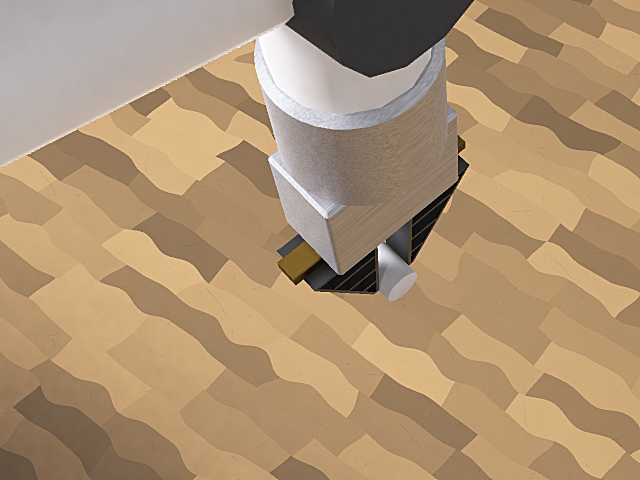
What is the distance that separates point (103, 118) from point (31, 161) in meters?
0.14

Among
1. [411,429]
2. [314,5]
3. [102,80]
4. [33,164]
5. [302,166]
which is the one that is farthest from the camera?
[33,164]

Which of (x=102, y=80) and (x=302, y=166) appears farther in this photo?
(x=302, y=166)

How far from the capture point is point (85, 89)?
0.26m

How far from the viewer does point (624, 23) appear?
2.12 meters

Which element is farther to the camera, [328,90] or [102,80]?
[328,90]

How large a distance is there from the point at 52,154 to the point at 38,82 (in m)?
1.78

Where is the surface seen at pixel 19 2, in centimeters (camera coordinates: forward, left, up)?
(24.7, 6.2, 4.9)

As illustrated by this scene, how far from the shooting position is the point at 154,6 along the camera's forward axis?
0.869ft

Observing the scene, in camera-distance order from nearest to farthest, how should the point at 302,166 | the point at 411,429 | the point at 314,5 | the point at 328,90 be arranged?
the point at 314,5 < the point at 328,90 < the point at 302,166 < the point at 411,429

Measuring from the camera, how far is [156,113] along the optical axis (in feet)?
6.68

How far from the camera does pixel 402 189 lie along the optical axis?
415mm

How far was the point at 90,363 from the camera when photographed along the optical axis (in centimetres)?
175.5

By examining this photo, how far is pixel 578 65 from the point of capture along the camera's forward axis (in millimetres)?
2064

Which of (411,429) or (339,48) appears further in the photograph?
(411,429)

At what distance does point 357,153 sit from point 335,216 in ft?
0.14

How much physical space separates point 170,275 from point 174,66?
1575mm

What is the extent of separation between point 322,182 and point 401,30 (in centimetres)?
10.2

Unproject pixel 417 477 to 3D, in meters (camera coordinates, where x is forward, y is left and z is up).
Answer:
(1.632, -0.133, -0.325)

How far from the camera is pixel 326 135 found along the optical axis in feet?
1.24

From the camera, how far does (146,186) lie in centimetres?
194.4

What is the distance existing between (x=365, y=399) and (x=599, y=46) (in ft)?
2.64

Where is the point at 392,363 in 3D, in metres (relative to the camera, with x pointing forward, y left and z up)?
(1.737, -0.105, -0.180)
